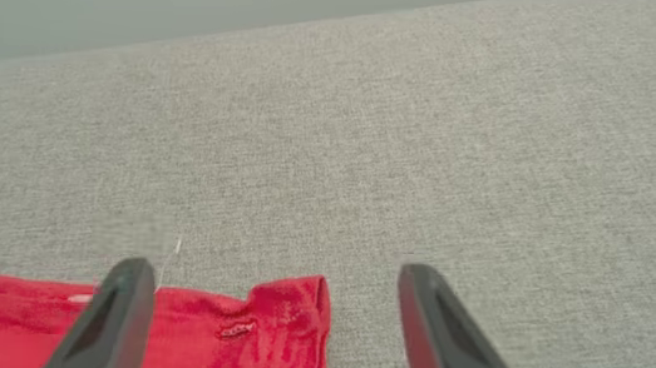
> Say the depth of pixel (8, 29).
58.5 centimeters
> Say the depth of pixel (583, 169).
26.2 centimeters
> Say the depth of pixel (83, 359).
7.8 centimeters
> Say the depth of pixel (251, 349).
18.6 centimeters
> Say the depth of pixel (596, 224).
23.8 centimeters
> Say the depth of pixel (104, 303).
8.9 centimeters
